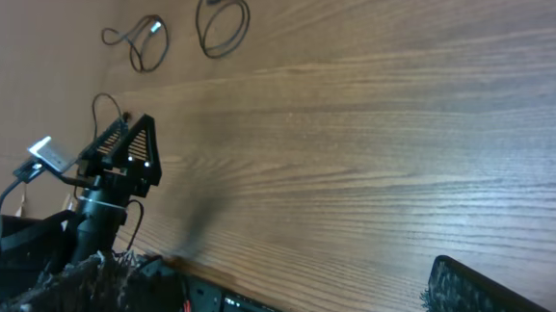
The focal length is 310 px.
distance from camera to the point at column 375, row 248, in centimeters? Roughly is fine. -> Around 38 centimeters
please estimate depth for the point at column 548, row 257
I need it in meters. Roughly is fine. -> Around 0.28 meters
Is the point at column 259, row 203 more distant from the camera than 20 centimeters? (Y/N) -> Y
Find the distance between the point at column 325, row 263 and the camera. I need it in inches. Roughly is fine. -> Around 16 inches
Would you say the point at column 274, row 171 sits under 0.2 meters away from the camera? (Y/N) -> N
